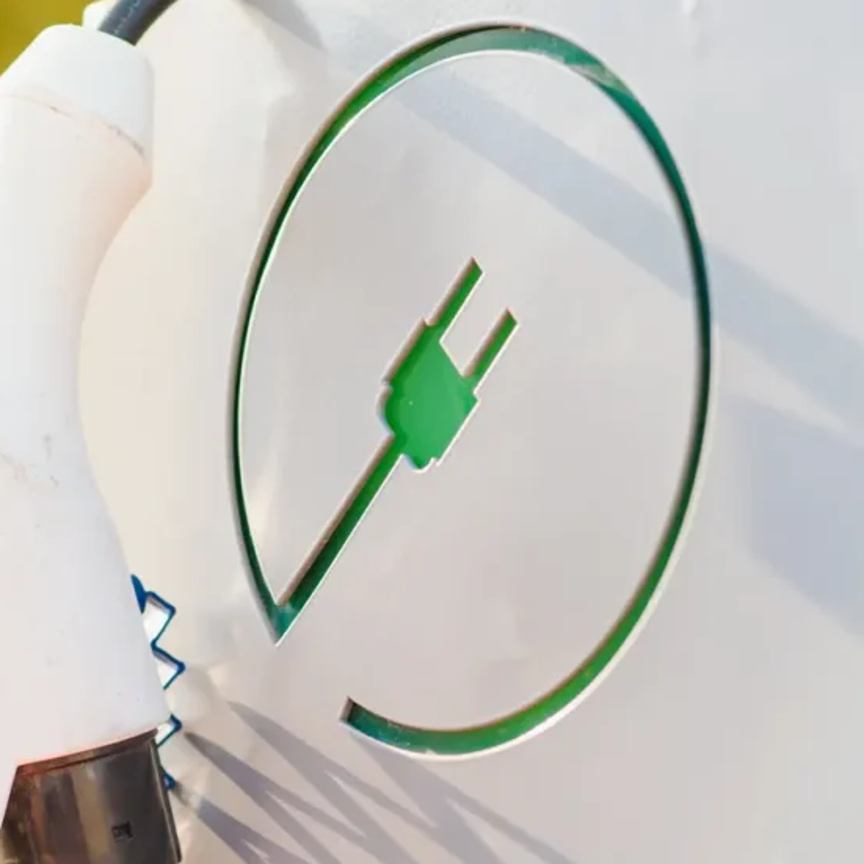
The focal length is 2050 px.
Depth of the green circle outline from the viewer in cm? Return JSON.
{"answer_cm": 46.6}
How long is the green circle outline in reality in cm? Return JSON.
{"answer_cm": 17.6}
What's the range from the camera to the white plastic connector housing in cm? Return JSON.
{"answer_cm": 50.7}
